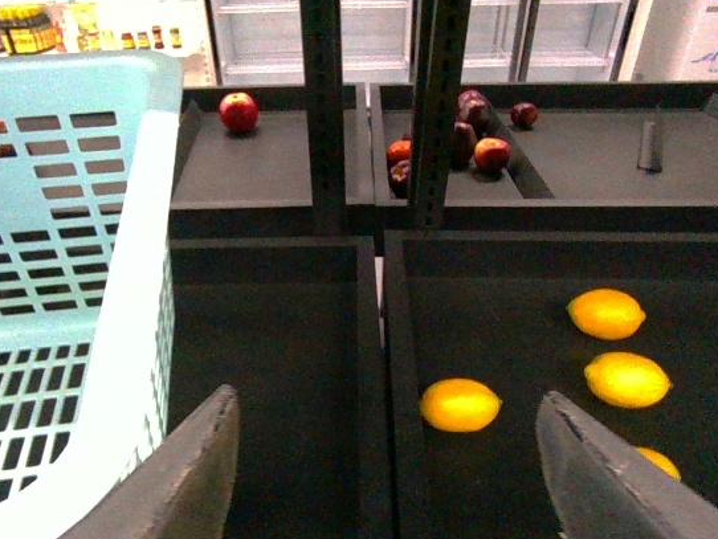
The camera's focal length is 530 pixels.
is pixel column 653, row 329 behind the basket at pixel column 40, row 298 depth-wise yes
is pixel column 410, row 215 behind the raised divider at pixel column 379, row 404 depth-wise yes
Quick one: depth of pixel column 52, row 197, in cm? 33.3
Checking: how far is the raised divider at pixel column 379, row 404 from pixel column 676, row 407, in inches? 13.8
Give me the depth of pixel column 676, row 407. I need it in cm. 61.1
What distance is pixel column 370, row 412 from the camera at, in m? 0.541
